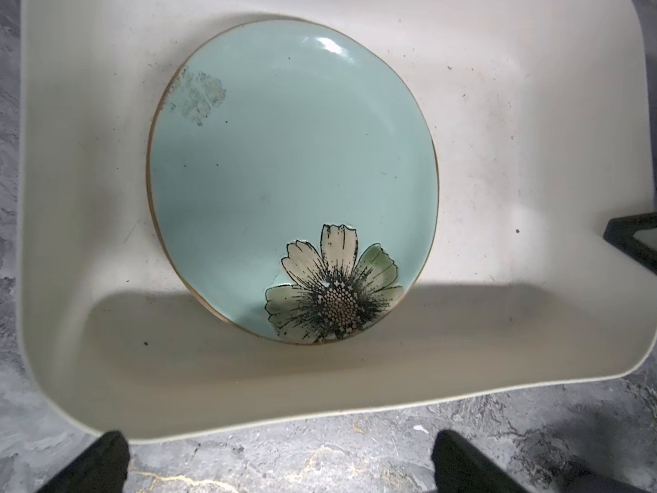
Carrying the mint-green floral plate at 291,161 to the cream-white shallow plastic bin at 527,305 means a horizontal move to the right in the frame.
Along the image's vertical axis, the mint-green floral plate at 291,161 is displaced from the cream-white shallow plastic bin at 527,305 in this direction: up.
